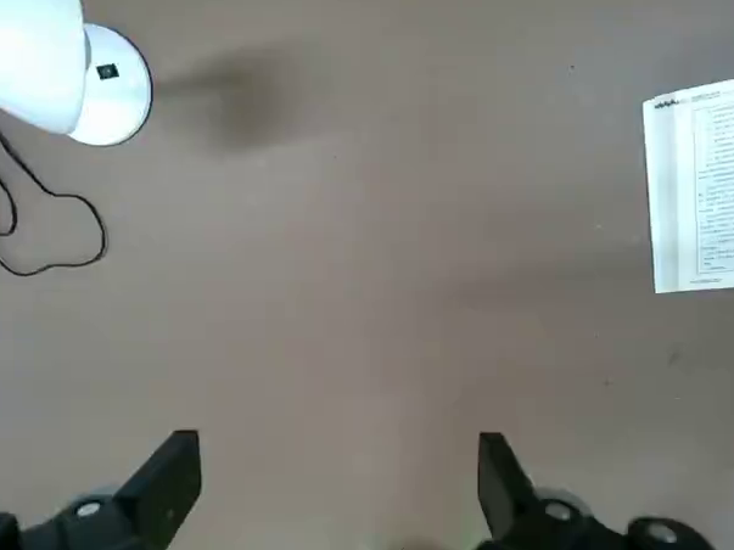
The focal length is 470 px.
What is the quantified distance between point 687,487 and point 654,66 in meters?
0.565

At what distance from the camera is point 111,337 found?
65.4cm

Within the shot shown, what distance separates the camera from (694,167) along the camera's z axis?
55.2cm

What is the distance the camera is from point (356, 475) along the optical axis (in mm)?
677

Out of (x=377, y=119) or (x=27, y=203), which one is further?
(x=27, y=203)

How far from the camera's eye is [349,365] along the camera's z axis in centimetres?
64.4

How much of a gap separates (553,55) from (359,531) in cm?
69.6

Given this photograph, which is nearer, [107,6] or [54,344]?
[107,6]

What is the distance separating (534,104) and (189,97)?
42.1 cm

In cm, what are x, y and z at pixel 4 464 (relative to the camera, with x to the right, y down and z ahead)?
(-55.0, 28.7, 70.3)

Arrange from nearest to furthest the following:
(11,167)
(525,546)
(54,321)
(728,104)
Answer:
(525,546)
(728,104)
(11,167)
(54,321)

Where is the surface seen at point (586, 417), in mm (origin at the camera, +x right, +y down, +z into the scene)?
(301, 197, 640)

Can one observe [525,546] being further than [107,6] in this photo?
No

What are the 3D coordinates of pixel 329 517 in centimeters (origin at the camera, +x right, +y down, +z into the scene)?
(-5.6, 36.3, 69.3)

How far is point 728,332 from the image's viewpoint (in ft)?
1.992

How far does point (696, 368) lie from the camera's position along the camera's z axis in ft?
2.028

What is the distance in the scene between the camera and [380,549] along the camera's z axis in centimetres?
70.0

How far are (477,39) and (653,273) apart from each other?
0.363 m

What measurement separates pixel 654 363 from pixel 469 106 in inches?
16.32

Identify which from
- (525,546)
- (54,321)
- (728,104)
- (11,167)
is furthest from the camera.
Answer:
(54,321)

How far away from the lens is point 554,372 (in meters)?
0.630

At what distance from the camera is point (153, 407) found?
0.672 m

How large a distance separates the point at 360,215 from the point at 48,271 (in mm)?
435
